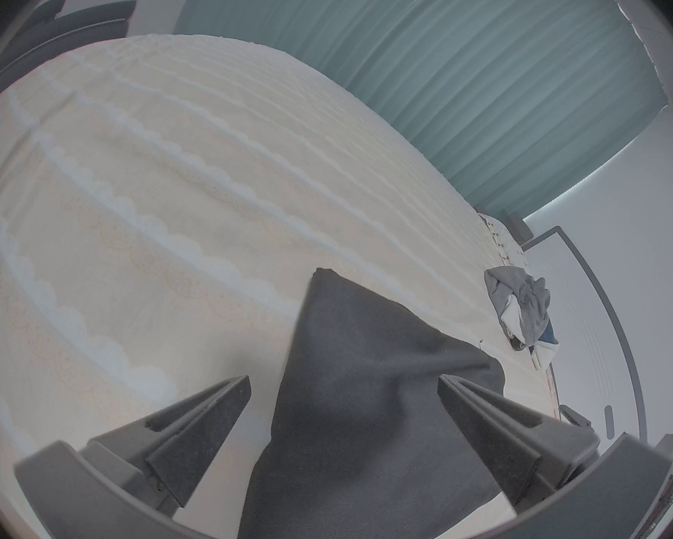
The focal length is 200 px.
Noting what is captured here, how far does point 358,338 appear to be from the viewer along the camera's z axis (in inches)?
5.36

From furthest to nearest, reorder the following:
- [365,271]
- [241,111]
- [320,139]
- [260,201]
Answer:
[320,139] → [241,111] → [365,271] → [260,201]

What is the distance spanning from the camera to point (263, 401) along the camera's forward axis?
0.10 metres

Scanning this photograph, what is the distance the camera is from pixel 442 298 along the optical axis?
26.7 cm

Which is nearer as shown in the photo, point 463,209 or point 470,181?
point 463,209

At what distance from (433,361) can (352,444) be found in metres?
0.10

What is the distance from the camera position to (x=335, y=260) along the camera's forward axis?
0.18m

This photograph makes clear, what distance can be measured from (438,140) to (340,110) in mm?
1047

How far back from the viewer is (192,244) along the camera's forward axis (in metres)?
0.12

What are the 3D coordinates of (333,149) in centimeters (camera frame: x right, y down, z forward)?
(-0.6, -19.5, 30.8)

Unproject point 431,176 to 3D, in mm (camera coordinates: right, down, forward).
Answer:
(376, -376, 737)

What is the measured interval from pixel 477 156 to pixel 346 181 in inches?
57.94

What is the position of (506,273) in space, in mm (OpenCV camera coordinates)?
(450, 4, 445)

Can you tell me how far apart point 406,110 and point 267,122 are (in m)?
1.31

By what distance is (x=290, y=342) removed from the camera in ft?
0.41

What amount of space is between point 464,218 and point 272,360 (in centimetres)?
85.1

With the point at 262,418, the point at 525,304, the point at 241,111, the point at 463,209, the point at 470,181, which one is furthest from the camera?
the point at 470,181

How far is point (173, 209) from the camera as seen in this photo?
120 mm

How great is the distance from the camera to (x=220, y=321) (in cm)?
10.7

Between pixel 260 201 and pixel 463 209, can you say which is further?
pixel 463 209

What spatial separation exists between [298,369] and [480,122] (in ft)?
5.40

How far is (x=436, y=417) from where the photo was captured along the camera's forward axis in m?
0.13

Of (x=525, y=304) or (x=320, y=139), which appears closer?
(x=320, y=139)
